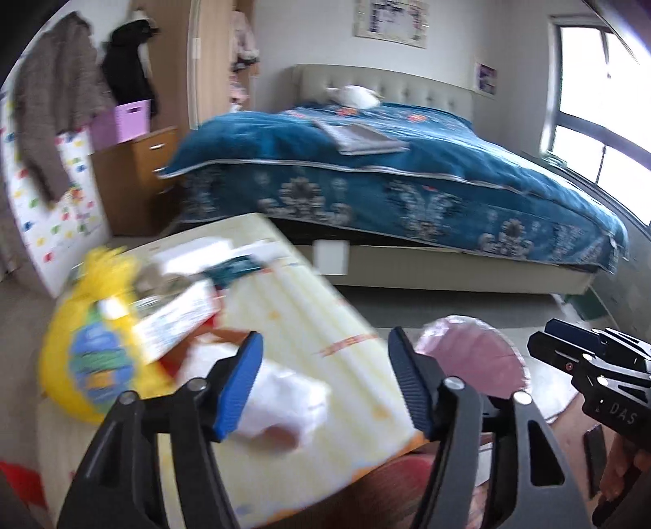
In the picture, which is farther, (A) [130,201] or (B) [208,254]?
(A) [130,201]

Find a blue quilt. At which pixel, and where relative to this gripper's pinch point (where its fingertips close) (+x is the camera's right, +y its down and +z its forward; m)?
[407, 171], offset (0.181, -0.261, 0.364)

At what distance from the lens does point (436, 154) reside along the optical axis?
0.483m

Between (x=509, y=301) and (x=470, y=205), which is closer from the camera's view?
(x=470, y=205)

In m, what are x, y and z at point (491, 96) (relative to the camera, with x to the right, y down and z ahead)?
(1.804, -1.931, 1.726)

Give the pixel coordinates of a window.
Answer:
[602, 94]

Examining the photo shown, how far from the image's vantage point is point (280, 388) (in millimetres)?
199

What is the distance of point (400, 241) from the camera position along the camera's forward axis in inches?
25.51

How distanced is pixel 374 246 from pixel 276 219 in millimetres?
267

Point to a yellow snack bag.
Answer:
(94, 346)

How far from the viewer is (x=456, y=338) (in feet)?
1.596

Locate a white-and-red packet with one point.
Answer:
(175, 322)

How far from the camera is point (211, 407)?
2.49 inches

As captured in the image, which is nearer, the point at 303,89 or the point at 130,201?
the point at 130,201

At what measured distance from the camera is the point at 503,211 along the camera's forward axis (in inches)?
20.73

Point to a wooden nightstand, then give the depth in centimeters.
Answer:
(138, 175), 97.1 centimeters

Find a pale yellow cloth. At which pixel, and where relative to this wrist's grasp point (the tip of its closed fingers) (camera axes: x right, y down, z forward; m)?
[301,309], offset (-0.026, 0.005, 0.155)

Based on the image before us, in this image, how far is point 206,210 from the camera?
0.583 meters

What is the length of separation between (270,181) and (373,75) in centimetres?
213.9

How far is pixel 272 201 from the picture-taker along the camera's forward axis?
1.873 feet

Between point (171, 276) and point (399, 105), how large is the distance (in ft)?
7.593

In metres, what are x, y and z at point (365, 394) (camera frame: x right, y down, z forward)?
(0.036, 0.107, 0.205)
